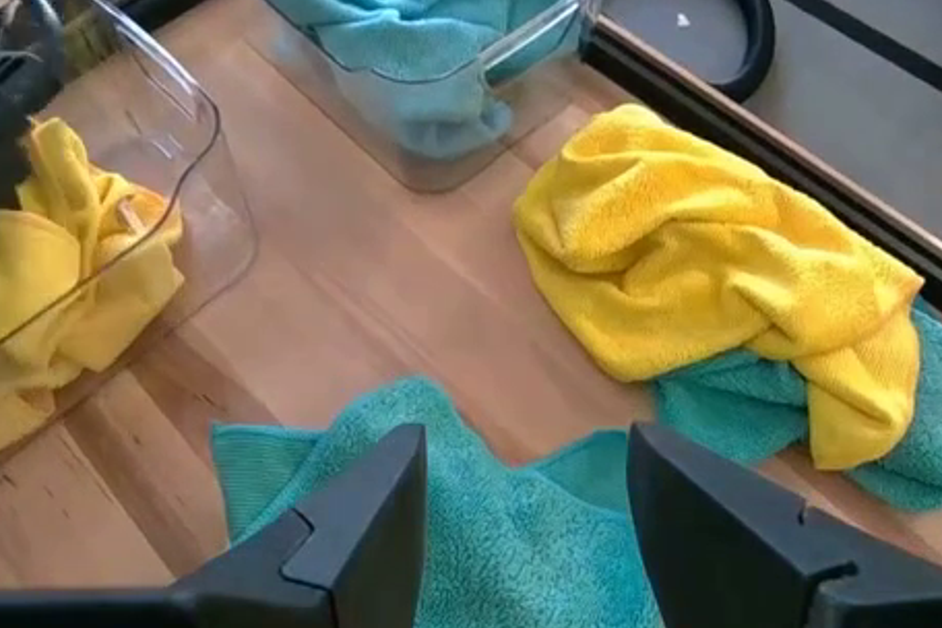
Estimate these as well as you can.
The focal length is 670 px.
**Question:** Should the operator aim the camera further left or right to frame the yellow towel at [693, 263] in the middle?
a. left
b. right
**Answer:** b

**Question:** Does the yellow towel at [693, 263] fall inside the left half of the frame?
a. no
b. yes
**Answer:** a

